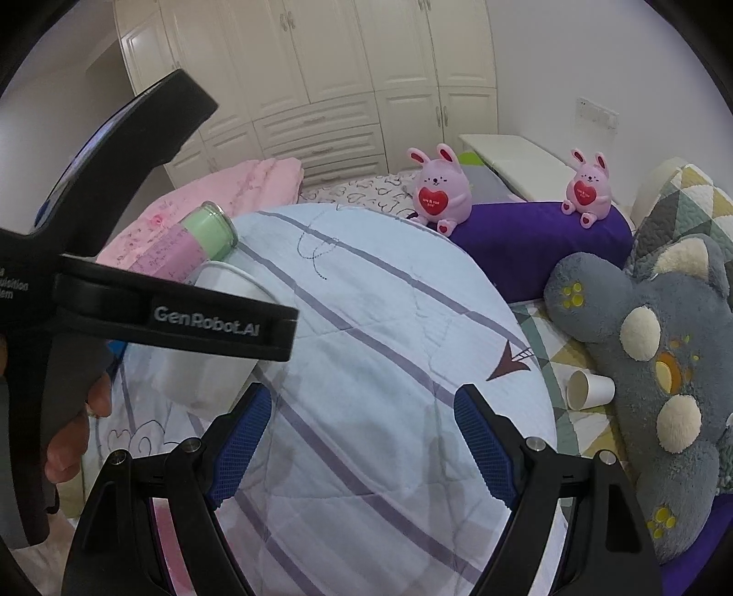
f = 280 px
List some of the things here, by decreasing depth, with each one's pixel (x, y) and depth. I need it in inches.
- patterned pillow: [388, 194], 47.6 in
- pink pillow: [251, 186], 41.3 in
- pink bunny figurine: [442, 196], 17.4 in
- white paper cup: [585, 390], 14.3 in
- white paper cup: [208, 386], 5.7 in

